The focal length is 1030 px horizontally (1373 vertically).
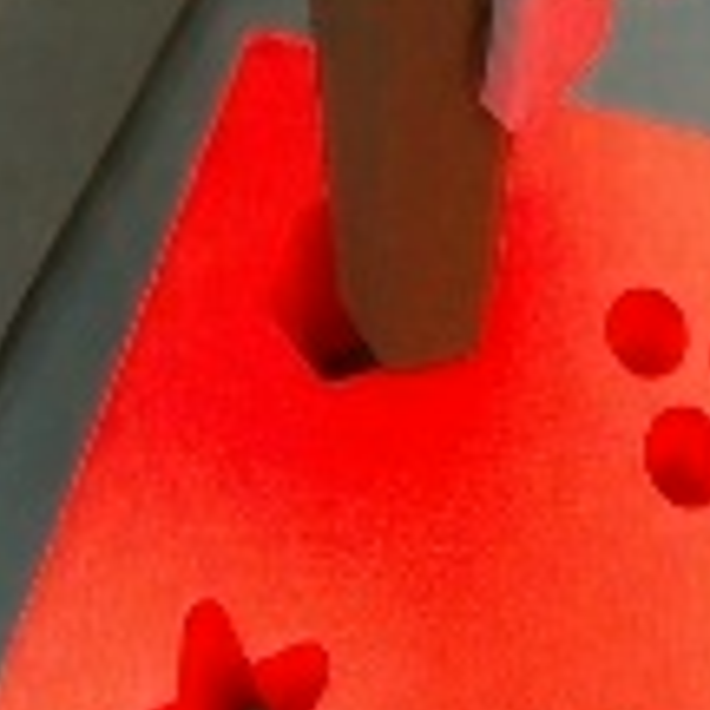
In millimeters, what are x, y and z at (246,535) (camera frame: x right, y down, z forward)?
(-19, 24, 190)

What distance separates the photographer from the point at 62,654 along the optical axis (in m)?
0.185

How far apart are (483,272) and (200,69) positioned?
15.1 cm

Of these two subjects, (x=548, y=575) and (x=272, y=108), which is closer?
(x=548, y=575)

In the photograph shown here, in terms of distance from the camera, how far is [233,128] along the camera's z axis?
8.87 inches

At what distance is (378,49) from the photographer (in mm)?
130

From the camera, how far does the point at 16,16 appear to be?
0.875ft

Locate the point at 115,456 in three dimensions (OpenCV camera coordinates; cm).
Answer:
(-4.5, 1.4, 19.8)

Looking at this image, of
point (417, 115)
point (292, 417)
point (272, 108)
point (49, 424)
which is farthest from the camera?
point (49, 424)

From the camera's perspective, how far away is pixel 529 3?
0.119 metres

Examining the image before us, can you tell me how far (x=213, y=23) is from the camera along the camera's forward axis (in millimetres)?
305

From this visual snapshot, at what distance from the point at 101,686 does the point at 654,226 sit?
12.2 cm

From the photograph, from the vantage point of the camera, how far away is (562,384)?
195 mm

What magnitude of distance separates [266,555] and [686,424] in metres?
0.079

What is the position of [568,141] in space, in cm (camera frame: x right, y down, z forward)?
(4.5, -3.4, 21.6)

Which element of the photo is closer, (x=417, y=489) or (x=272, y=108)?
(x=417, y=489)

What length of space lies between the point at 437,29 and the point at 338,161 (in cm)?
3.3

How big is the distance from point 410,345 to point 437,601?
0.109 feet

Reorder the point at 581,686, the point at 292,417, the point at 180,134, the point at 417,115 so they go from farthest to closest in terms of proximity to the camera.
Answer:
the point at 180,134
the point at 292,417
the point at 581,686
the point at 417,115

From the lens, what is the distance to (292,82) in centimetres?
22.9

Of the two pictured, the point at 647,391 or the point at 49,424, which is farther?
the point at 49,424

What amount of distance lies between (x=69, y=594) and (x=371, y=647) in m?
0.054

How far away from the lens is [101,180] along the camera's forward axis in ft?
0.939
